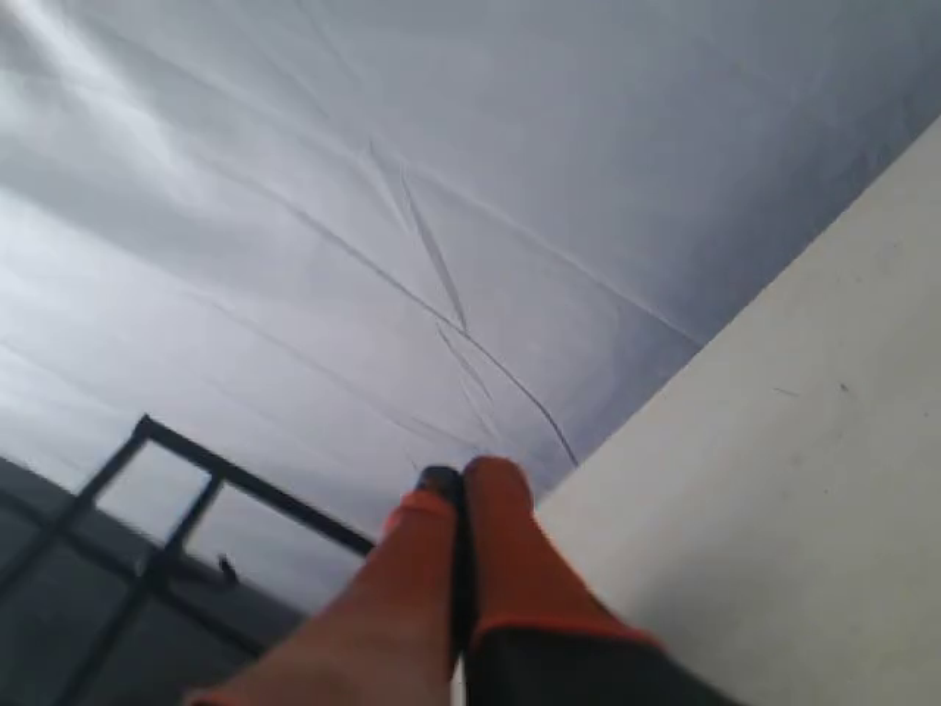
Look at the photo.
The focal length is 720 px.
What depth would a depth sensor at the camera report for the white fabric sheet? 0.817 metres.
